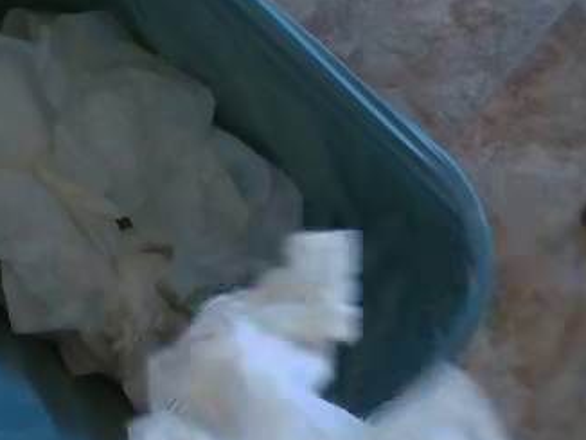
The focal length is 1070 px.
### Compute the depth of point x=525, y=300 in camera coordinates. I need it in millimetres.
Roughly 932 millimetres.

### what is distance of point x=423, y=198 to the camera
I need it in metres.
Roughly 0.548 metres.

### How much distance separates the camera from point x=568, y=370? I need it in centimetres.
Roughly 93.7 centimetres.

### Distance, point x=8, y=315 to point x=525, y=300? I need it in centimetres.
Roughly 44.6 centimetres.

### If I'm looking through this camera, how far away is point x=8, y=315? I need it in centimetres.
Roughly 69.6 centimetres.

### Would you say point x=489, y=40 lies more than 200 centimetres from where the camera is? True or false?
False.

